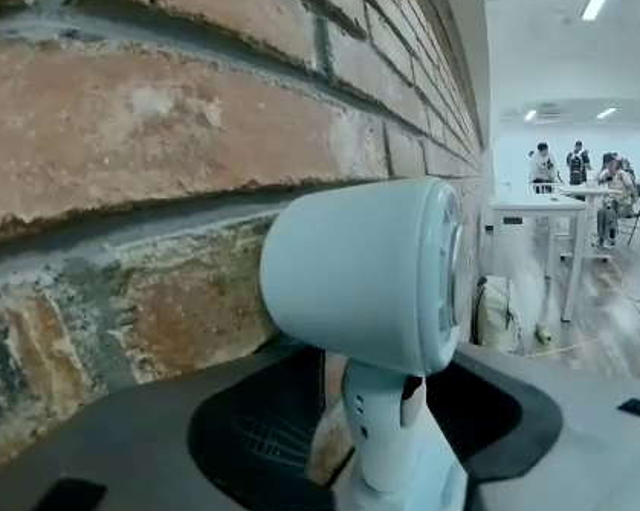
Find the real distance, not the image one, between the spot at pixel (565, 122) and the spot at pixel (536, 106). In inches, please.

23.7in

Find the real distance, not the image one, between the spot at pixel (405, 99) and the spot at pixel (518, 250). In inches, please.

109.6in

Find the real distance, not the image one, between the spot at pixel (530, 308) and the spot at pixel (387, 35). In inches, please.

69.6in

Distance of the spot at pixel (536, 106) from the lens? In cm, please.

216.5cm

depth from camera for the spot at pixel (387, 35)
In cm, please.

15.9cm

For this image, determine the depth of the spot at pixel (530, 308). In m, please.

1.140m

